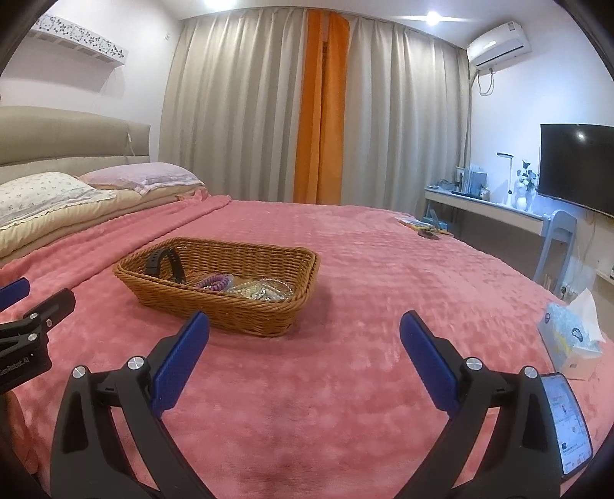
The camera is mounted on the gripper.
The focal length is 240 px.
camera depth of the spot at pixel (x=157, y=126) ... 68.3 in
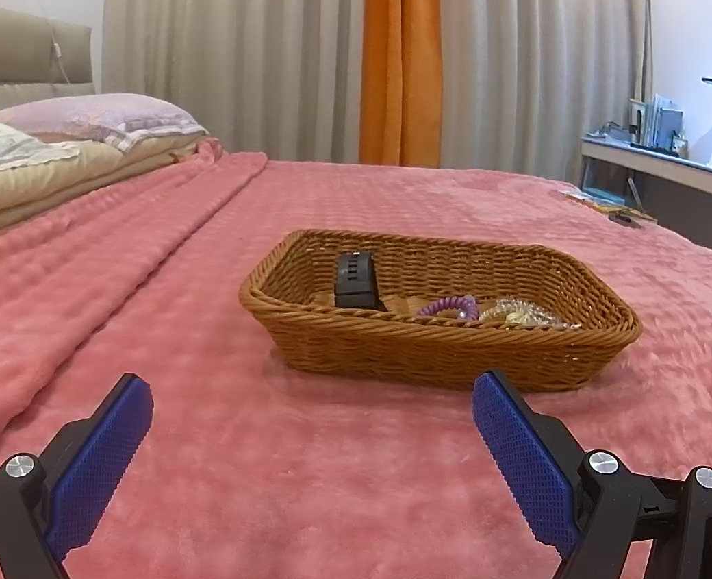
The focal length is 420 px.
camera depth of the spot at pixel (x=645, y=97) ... 75.4 in
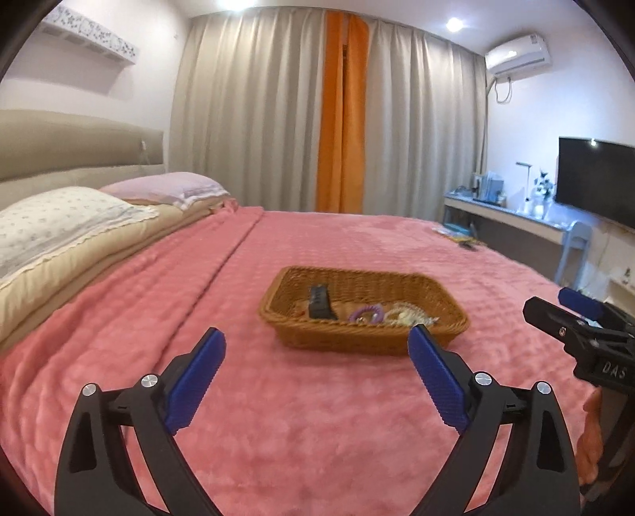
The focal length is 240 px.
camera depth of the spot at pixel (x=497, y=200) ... 72.6 in
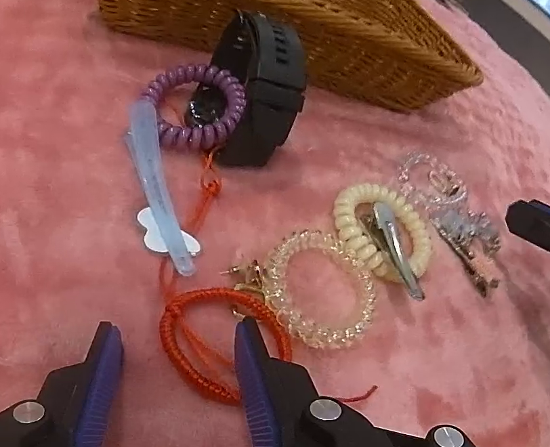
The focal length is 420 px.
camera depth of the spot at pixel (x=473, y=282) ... 8.3 in
